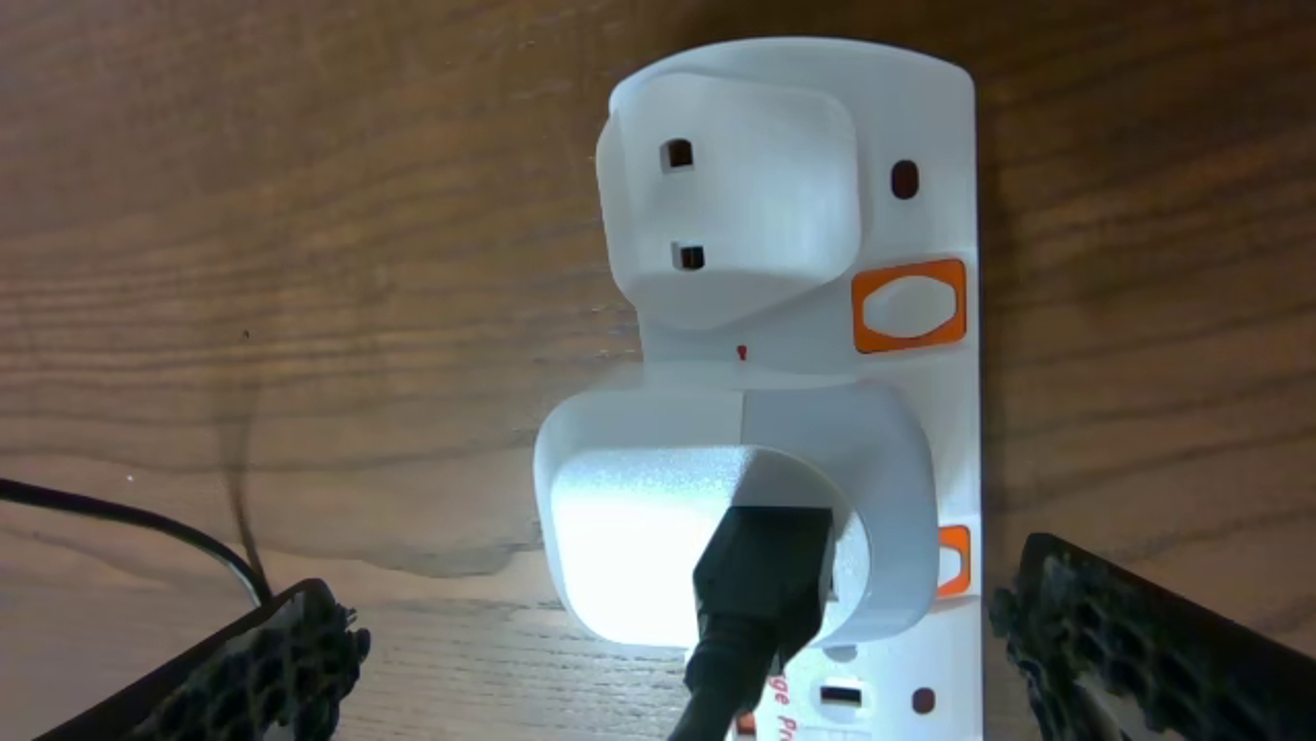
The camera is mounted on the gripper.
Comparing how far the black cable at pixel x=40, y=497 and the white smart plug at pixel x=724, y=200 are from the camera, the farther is the black cable.
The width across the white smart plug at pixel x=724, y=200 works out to 4.6 cm.
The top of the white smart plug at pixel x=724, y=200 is 3.1 cm above the table.
